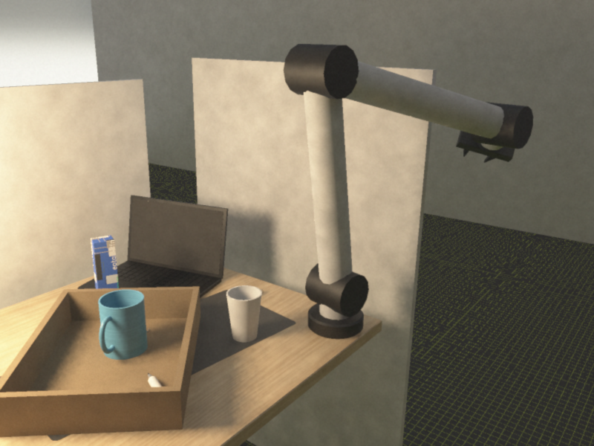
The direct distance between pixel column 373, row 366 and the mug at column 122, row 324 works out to 0.73 m.
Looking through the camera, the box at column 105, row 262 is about 1.28 m away.
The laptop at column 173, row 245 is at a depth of 1.53 m.
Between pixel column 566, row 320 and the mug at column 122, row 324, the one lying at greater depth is pixel column 566, row 320.
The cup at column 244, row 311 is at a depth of 1.17 m.
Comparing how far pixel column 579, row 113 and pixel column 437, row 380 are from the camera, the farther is pixel column 579, row 113.
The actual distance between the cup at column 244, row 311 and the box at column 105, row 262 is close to 0.36 m.
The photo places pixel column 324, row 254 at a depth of 1.18 m.
